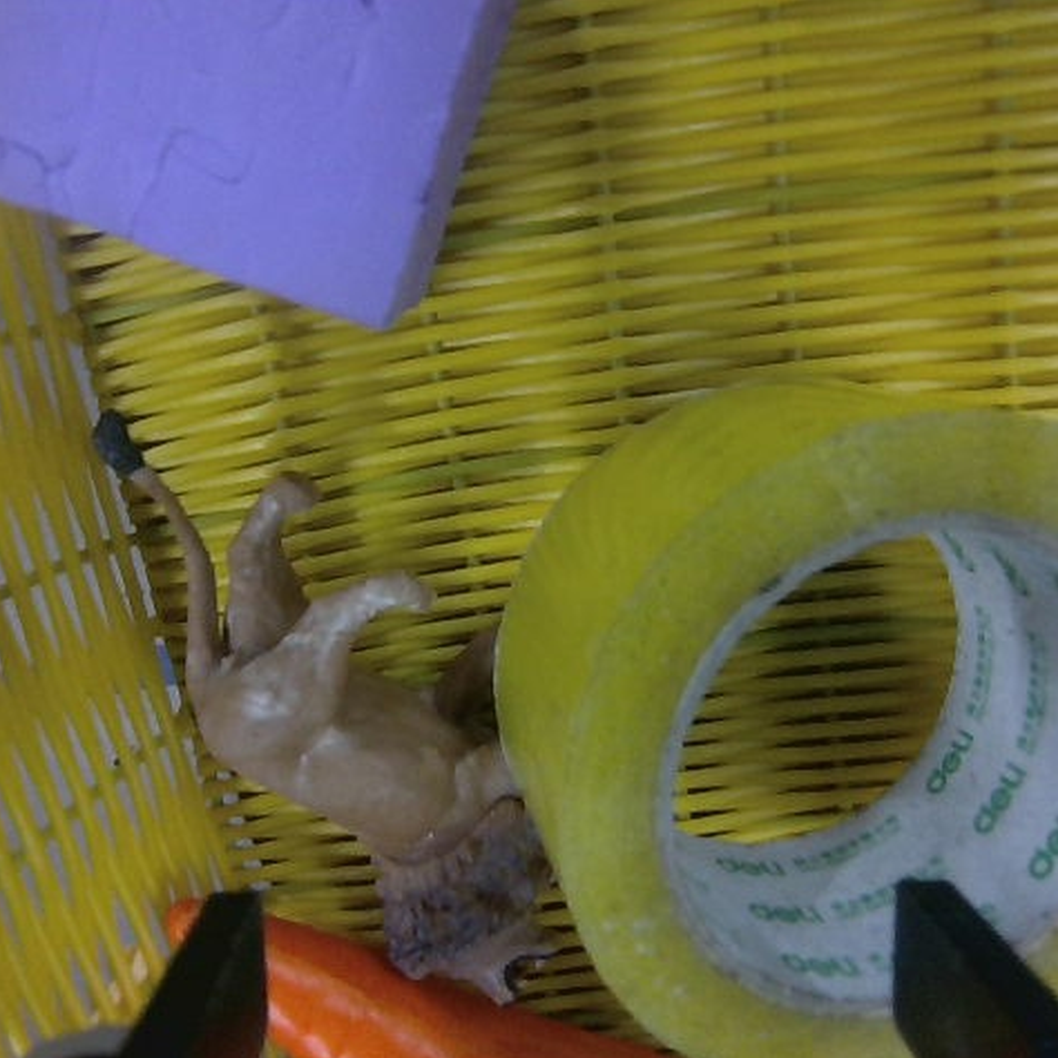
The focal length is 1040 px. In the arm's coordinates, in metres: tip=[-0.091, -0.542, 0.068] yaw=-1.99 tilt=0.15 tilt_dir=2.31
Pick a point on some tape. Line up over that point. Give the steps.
Tape: at (1050, 795)
Spot straight below the gripper: (572, 910)
Gap right in the picture: about 0.081 m
Gap up in the picture: about 0.008 m
Picture right, in the arm's axes = (cos(yaw), sin(yaw)) = (cos(-1.99), sin(-1.99)) = (-0.407, -0.913)
Picture up, in the arm's axes = (-sin(yaw), cos(yaw)) = (0.913, -0.407)
Move = gap right * picture right + gap up * picture up = 0.081 * (-0.407, -0.913) + 0.008 * (0.913, -0.407) = (-0.026, -0.077) m
New position = tip + move = (-0.091, -0.542) + (-0.026, -0.077) = (-0.117, -0.619) m
Distance to move = sqrt((-0.026)^2 + (-0.077)^2) = 0.081 m
Lined up already (within 0.02 m)? 0.081 >= 0.02, so no
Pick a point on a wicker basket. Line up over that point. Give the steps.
Wicker basket: at (896, 193)
Spot straight below the gripper: (572, 910)
Gap right in the picture: about 0.059 m
Gap up in the picture: about 0.108 m
Picture right, in the arm's axes = (cos(yaw), sin(yaw)) = (cos(-1.99), sin(-1.99)) = (-0.407, -0.913)
Picture up, in the arm's axes = (-sin(yaw), cos(yaw)) = (0.913, -0.407)
Move = gap right * picture right + gap up * picture up = 0.059 * (-0.407, -0.913) + 0.108 * (0.913, -0.407) = (0.075, -0.098) m
New position = tip + move = (-0.091, -0.542) + (0.075, -0.098) = (-0.016, -0.640) m
Distance to move = sqrt(0.075^2 + (-0.098)^2) = 0.123 m
Lined up already (within 0.02 m)? 0.123 >= 0.02, so no
